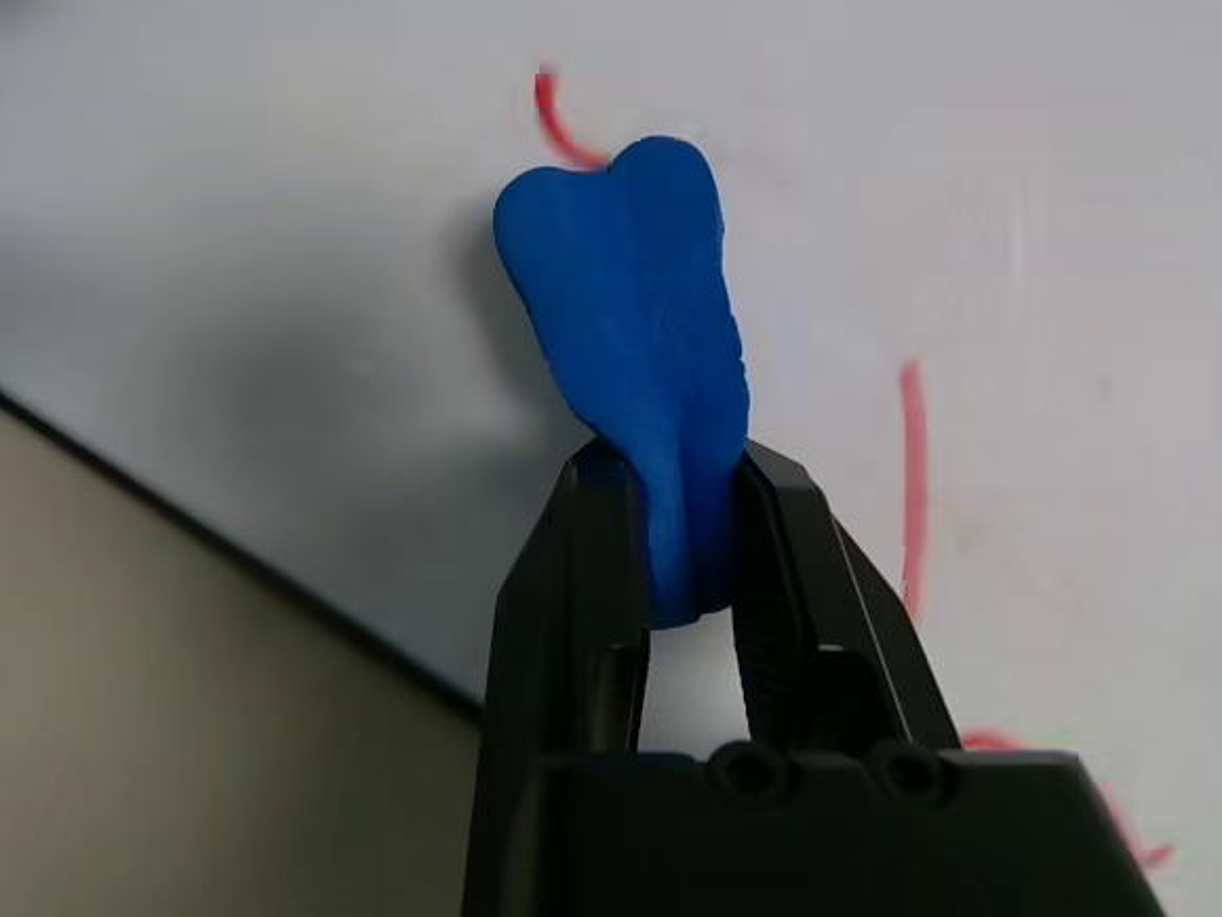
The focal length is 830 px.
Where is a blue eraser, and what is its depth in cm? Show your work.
Pixel: (612, 254)
Edges: (595, 174), (714, 609)
Span in the image = sqrt((714 - 595)**2 + (609 - 174)**2) = 451 px
True span ~ 6.5 cm
Distance = focal length * true span / span in the image = 830 * 6.5 / 451 = 12.0 cm
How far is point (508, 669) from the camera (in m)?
0.080
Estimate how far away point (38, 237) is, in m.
0.162
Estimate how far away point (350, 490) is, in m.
0.158
